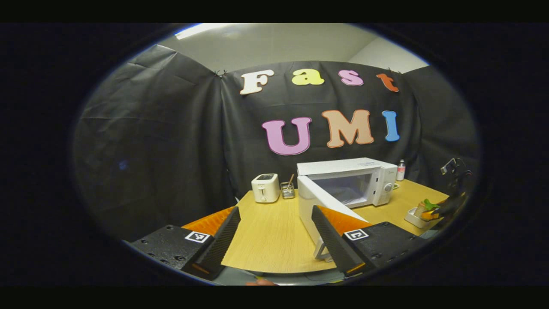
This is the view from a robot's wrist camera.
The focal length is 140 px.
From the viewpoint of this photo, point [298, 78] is 0.769 m away.
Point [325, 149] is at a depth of 0.832 m.
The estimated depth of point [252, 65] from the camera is 0.827 m.
